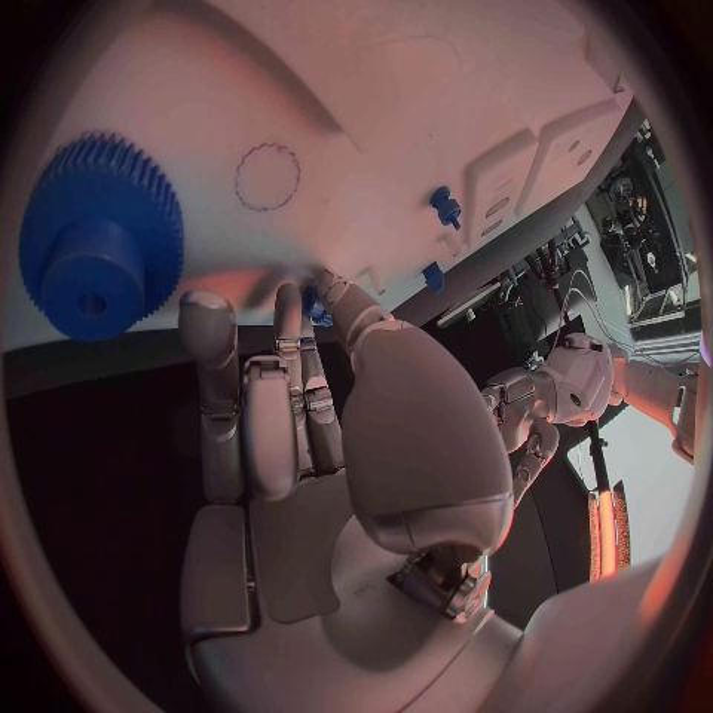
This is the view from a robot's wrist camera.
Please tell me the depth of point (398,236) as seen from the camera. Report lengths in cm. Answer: 13.3
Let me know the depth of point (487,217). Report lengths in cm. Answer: 13.7
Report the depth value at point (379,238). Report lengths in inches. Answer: 4.9
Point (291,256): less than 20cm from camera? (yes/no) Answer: yes
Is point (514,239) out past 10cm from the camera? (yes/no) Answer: yes
